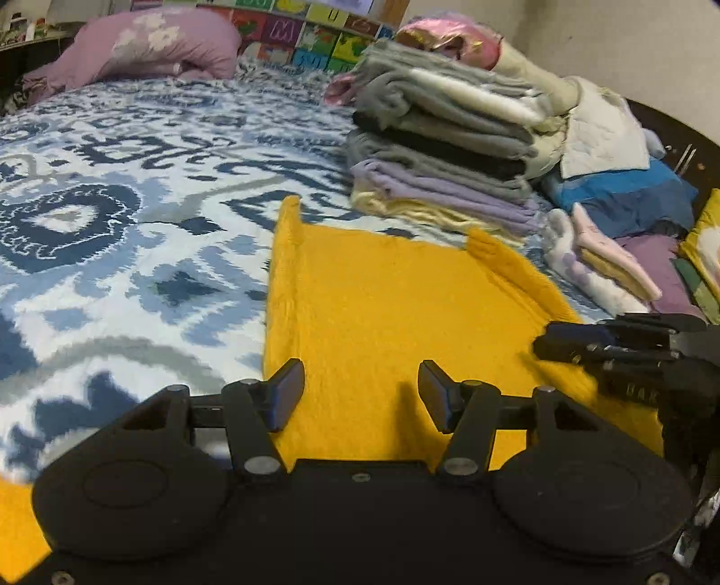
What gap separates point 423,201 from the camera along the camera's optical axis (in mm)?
375

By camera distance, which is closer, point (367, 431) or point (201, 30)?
point (367, 431)

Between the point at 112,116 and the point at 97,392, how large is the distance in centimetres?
58.3

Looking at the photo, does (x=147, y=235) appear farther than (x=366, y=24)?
No

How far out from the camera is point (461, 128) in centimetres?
35.5

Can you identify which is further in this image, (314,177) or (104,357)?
(314,177)

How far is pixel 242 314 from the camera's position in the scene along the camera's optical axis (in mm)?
194

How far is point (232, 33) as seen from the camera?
3.079ft

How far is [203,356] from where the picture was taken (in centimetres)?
16.1

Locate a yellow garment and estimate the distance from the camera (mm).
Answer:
(387, 315), 219 mm

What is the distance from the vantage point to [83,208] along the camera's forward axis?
214 millimetres

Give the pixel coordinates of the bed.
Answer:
[135, 189]

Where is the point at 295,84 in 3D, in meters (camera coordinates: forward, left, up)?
(1.194, 0.277, 0.859)

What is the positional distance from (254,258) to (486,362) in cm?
18.0

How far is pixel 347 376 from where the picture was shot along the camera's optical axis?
170 mm

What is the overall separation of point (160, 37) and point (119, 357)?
3.498ft

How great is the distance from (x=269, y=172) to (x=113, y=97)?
0.607 metres

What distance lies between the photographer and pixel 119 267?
0.183 m

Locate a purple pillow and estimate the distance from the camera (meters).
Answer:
(153, 45), 0.651 meters

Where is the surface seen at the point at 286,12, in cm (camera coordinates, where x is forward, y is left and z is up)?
(110.4, 34.0, 126.2)
